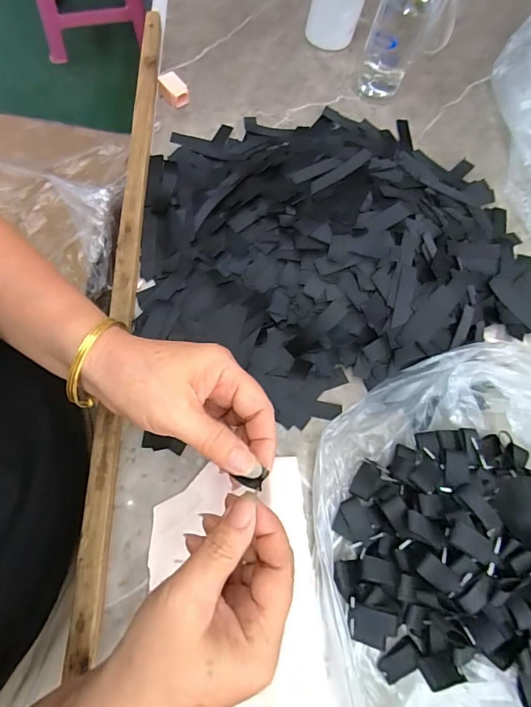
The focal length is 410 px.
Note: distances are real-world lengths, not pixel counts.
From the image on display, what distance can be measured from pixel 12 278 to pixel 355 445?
30.3 cm

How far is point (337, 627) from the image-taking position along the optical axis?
1.004ft

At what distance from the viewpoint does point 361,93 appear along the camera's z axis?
498 millimetres

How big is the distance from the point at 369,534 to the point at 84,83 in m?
1.72

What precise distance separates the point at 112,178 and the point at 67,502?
0.52 metres

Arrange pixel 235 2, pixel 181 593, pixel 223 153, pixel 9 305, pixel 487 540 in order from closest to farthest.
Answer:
pixel 181 593 < pixel 9 305 < pixel 487 540 < pixel 223 153 < pixel 235 2

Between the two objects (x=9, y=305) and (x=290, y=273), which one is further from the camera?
(x=290, y=273)

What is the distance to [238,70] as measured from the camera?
1.564 ft

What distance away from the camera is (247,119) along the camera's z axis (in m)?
0.46

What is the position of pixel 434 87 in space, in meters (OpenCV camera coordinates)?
(0.223, -0.352, 0.512)

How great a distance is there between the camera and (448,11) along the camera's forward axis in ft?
1.35

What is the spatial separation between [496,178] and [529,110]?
0.324ft

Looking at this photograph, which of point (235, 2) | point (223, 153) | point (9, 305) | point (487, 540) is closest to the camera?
point (9, 305)

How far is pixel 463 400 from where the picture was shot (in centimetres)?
38.9

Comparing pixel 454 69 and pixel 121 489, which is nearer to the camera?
pixel 121 489

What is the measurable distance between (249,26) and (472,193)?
0.37 metres

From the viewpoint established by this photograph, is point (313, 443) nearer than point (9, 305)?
No

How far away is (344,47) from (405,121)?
0.14 m

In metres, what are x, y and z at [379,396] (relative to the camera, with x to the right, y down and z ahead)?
(0.089, 0.031, 0.348)

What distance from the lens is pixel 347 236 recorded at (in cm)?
35.2

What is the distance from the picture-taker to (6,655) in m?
0.32

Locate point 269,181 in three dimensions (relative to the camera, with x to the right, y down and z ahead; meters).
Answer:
(0.003, -0.170, 0.380)

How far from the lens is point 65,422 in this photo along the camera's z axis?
13.93 inches
